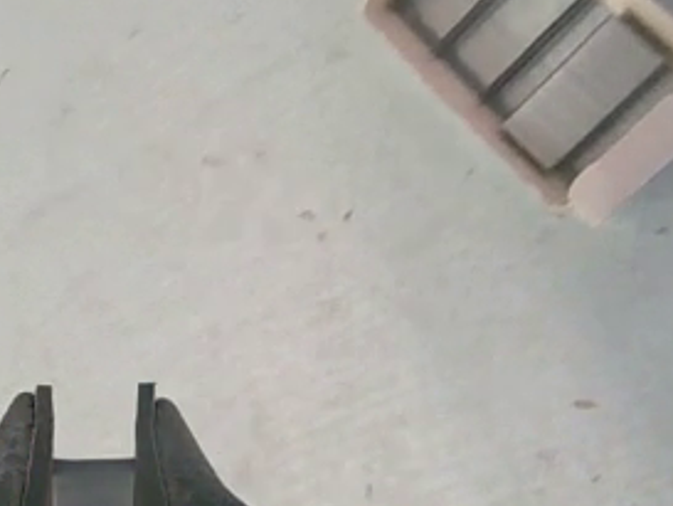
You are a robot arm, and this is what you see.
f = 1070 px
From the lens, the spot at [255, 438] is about 9 in away.
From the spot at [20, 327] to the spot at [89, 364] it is 1 in.
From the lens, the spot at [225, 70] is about 9 in away.
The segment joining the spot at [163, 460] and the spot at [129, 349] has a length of 5 in.
